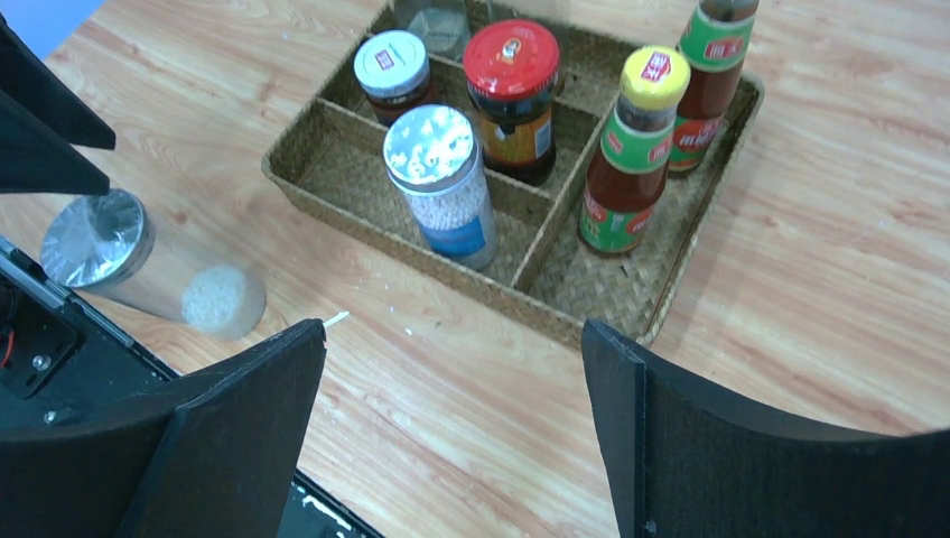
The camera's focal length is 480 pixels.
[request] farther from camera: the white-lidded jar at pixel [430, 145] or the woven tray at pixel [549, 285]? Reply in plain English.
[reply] Comparing the white-lidded jar at pixel [430, 145] with the woven tray at pixel [549, 285], the object at greater depth is the woven tray.
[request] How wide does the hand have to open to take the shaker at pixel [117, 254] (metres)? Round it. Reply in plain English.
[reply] Width-wise, the shaker at pixel [117, 254] comes in at 0.06 metres.
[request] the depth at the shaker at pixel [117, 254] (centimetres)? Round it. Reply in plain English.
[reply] The z-distance from the camera to the shaker at pixel [117, 254] is 29 centimetres.
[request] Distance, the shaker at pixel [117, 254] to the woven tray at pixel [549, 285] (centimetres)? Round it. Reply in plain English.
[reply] The real-world distance between the shaker at pixel [117, 254] and the woven tray at pixel [549, 285] is approximately 30 centimetres.
